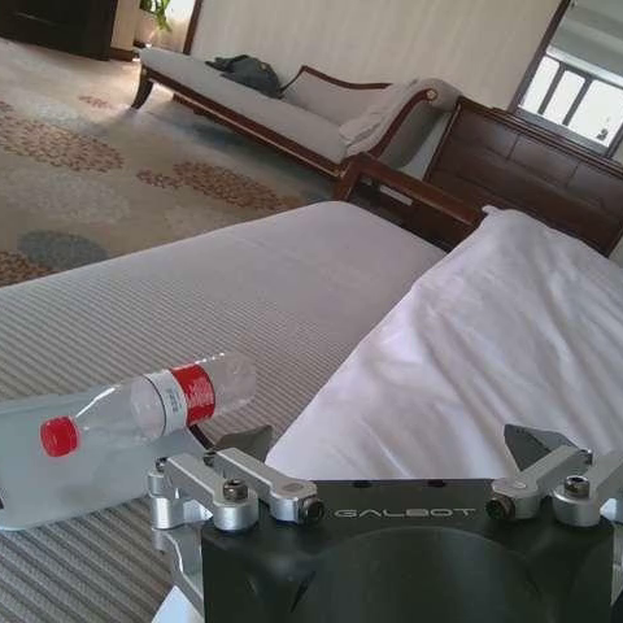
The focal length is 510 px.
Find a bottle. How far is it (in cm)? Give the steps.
Location: (153, 405)
Opposite edges: (41, 443), (254, 372)
Span in pixels = √((254 - 41)² + (443 - 372)²) = 225 px
Actual span ≈ 21.1 cm
Distance = focal length × actual span / span in pixels = 510 × 21.1 / 225 = 47.8 cm
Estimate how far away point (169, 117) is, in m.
3.361
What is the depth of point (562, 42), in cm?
299.1
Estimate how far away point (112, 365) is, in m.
0.572
